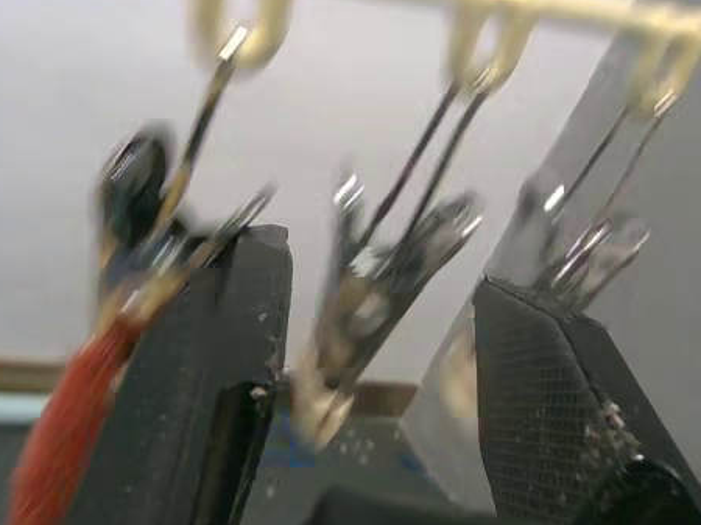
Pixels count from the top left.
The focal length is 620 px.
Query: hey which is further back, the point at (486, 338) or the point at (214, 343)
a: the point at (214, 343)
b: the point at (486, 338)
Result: b
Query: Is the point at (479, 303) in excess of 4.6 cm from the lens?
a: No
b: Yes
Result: b
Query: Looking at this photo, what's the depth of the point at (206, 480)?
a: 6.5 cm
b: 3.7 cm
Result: a
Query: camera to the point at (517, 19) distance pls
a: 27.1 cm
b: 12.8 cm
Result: b
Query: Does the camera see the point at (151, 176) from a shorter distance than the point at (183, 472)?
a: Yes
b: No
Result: b
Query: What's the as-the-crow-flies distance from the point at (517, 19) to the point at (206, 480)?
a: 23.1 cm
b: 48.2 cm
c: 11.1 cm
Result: c
